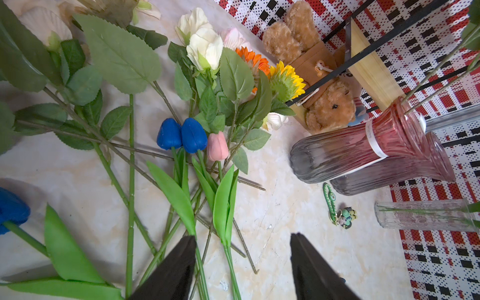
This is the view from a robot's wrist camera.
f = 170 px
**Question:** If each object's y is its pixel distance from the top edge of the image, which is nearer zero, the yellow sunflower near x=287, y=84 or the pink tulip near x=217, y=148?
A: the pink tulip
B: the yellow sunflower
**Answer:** B

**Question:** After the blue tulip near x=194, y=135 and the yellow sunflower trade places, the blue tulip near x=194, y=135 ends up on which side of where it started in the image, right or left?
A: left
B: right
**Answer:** B

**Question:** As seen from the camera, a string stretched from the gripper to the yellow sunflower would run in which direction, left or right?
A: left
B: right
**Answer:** B

